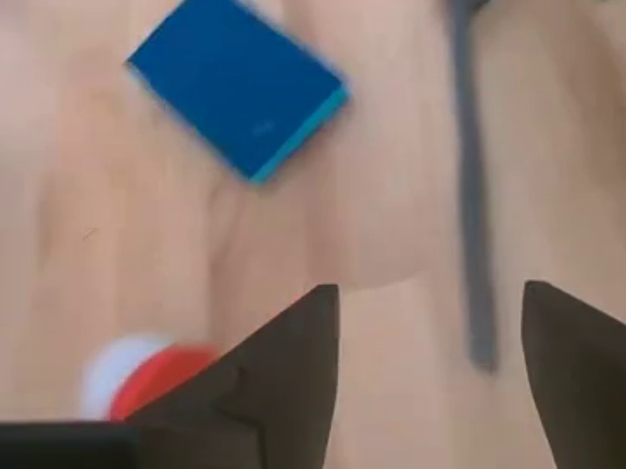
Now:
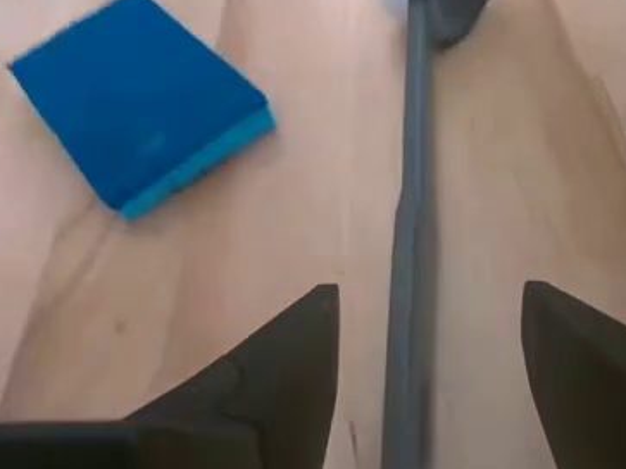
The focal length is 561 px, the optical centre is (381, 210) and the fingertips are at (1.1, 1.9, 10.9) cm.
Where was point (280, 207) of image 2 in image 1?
[367, 162]
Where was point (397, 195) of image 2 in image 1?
[454, 145]
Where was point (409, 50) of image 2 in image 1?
[450, 23]
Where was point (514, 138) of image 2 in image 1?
[538, 85]
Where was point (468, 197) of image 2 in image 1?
[506, 142]
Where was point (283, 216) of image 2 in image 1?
[371, 169]
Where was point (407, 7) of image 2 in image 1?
out of view
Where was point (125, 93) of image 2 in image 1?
[230, 82]
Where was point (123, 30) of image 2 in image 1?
[210, 20]
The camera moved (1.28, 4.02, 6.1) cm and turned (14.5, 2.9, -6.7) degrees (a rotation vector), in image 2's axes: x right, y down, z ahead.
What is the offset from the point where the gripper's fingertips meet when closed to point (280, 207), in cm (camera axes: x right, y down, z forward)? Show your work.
In image 1: (367, 162)
Lens distortion: small
With the camera's turn undone = (367, 162) rotated by (-14.5, -2.9, 6.7) degrees = (336, 302)
Disparity in y = 302 − 207 = 95 px
Pixels from centre = 302 − 210 = 92 px
Depth = (focal length × move down − pixels from centre × move ahead) / disparity = (561 × 4.02 − 92 × 6.1) / 95 = (2255.22 − 561.2) / 95 = 1694.02 / 95 = 17.8 cm
Right of the camera = (x − centre x) × depth / focal length = (280 − 381) × 17.8 / 561 = -3.2 cm
Down from the camera = (y − centre y) × depth / focal length = (207 − 210) × 17.8 / 561 = -0.1 cm
From the fingertips = (right, down, depth) − fingertips = (-3.2, -0.1, 17.8) − (1.1, 1.9, 10.9) = (-4.3, -2.0, 6.9) cm
Would the fingertips close on that exact spot? no
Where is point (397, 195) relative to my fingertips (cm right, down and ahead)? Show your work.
In image 1: (454, 145)
Lens distortion: small
With the camera's turn undone = (454, 145) rotated by (-14.5, -2.9, 6.7) degrees = (424, 295)
Disparity in y = 295 − 195 = 100 px
Pixels from centre = 295 − 210 = 85 px
Depth = (focal length × move down − pixels from centre × move ahead) / disparity = (561 × 4.02 − 85 × 6.1) / 100 = (2255.22 − 518.5) / 100 = 1736.72 / 100 = 17.4 cm
Right of the camera = (x − centre x) × depth / focal length = (397 − 381) × 17.4 / 561 = 0.5 cm
Down from the camera = (y − centre y) × depth / focal length = (195 − 210) × 17.4 / 561 = -0.5 cm
From the fingertips = (right, down, depth) − fingertips = (0.5, -0.5, 17.4) − (1.1, 1.9, 10.9) = (-0.6, -2.4, 6.5) cm
Would the fingertips close on that exact spot? no
